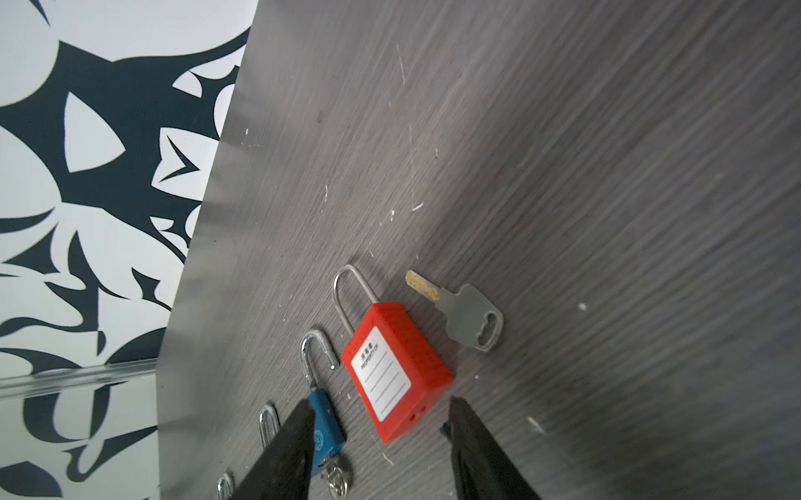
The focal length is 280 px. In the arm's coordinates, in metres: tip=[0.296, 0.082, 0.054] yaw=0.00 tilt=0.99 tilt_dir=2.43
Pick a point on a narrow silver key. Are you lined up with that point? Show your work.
Narrow silver key: at (474, 316)
Where the gripper would land if lowered vertically: (426, 394)
Gap right in the picture ≈ 0.011 m
Gap up in the picture ≈ 0.027 m
Picture right, in the arm's axes = (cos(yaw), sin(yaw)) = (cos(0.00), sin(0.00)) = (1.000, 0.000)
Picture up, in the arm's axes = (-sin(yaw), cos(yaw)) = (0.000, 1.000)
Move = gap right * picture right + gap up * picture up = 0.011 * (1.000, 0.000) + 0.027 * (0.000, 1.000) = (0.011, 0.027) m
Goal = tip + move = (0.296, 0.082) + (0.011, 0.027) = (0.307, 0.109) m
Distance to move = sqrt(0.011^2 + 0.027^2) = 0.029 m
Lined up (within 0.02 m)? 0.029 >= 0.02, so no
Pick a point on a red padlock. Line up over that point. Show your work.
Red padlock: at (401, 377)
Where the gripper would land if lowered vertically: (426, 394)
Gap right in the picture ≈ -0.012 m
Gap up in the picture ≈ 0.003 m
Picture right, in the arm's axes = (cos(yaw), sin(yaw)) = (cos(0.00), sin(0.00)) = (1.000, 0.000)
Picture up, in the arm's axes = (-sin(yaw), cos(yaw)) = (0.000, 1.000)
Move = gap right * picture right + gap up * picture up = -0.012 * (1.000, 0.000) + 0.003 * (0.000, 1.000) = (-0.012, 0.003) m
Goal = tip + move = (0.296, 0.082) + (-0.012, 0.003) = (0.284, 0.085) m
Distance to move = sqrt((-0.012)^2 + 0.003^2) = 0.012 m
Lined up already (within 0.02 m)? 0.012 < 0.02, so yes
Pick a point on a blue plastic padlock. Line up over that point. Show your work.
Blue plastic padlock: at (329, 440)
Where the gripper would land if lowered vertically: (426, 394)
Gap right in the picture ≈ -0.077 m
Gap up in the picture ≈ -0.044 m
Picture right, in the arm's axes = (cos(yaw), sin(yaw)) = (cos(0.00), sin(0.00)) = (1.000, 0.000)
Picture up, in the arm's axes = (-sin(yaw), cos(yaw)) = (0.000, 1.000)
Move = gap right * picture right + gap up * picture up = -0.077 * (1.000, 0.000) + (-0.044) * (0.000, 1.000) = (-0.077, -0.044) m
Goal = tip + move = (0.296, 0.082) + (-0.077, -0.044) = (0.219, 0.038) m
Distance to move = sqrt((-0.077)^2 + (-0.044)^2) = 0.089 m
Lined up already (within 0.02 m)? 0.089 >= 0.02, so no
